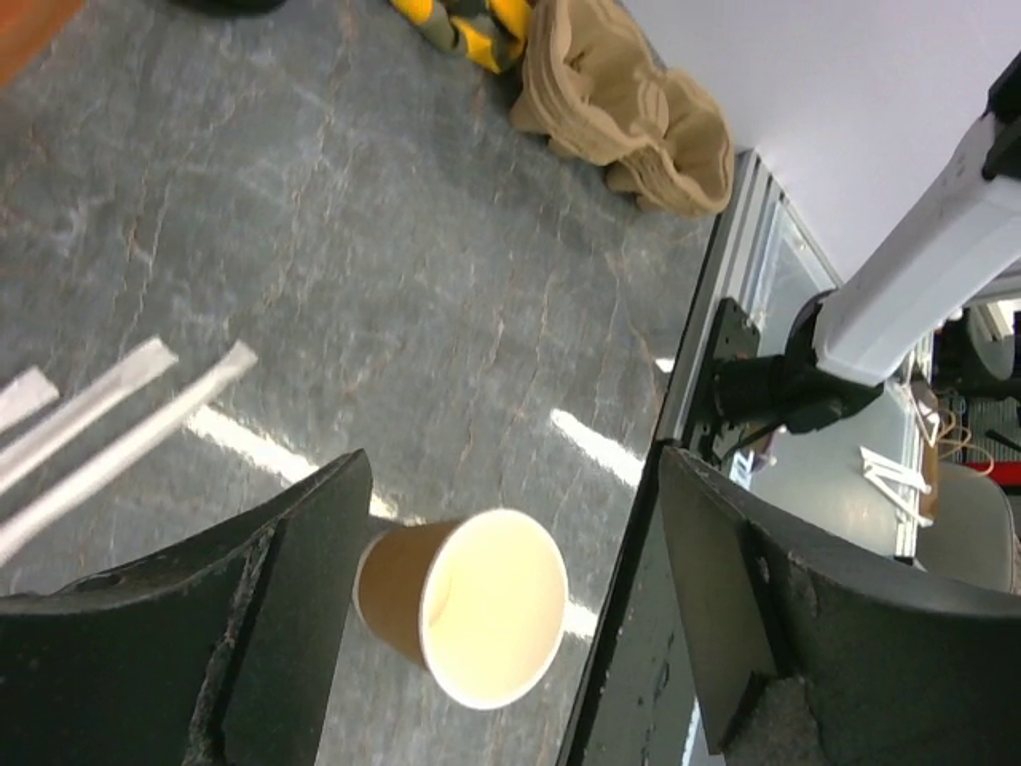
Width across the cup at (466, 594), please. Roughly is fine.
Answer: 10 cm
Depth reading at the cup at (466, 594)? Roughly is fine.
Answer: 36 cm
